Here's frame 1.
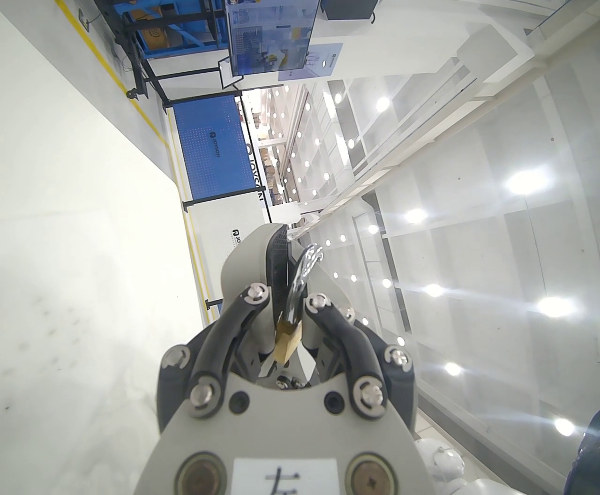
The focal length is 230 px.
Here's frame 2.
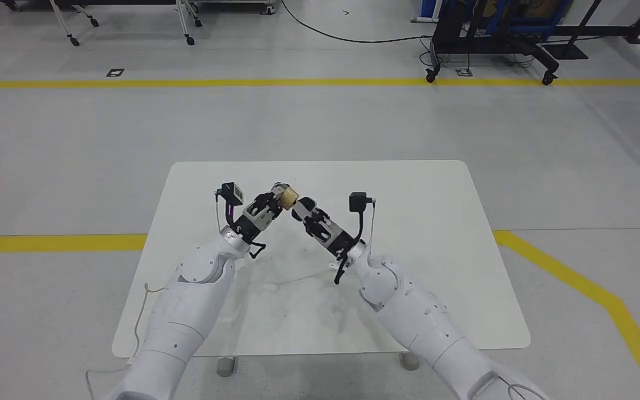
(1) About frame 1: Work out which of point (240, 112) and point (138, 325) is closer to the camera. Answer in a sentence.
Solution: Of point (240, 112) and point (138, 325), the shallower in depth is point (138, 325).
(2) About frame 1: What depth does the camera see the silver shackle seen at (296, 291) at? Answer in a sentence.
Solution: The range from the camera to the silver shackle seen at (296, 291) is 11 centimeters.
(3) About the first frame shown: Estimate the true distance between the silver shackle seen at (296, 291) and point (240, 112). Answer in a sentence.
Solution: The Euclidean distance from the silver shackle seen at (296, 291) to point (240, 112) measures 395 centimeters.
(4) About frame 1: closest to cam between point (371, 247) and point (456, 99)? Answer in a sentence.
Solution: When point (371, 247) and point (456, 99) are compared by distance to the camera, the closer is point (456, 99).
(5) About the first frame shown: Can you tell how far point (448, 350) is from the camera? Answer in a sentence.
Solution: From the look of it, point (448, 350) is 464 centimeters from the camera.
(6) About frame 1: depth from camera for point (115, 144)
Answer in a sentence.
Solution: Relative to the camera, point (115, 144) sits at a depth of 35 centimeters.
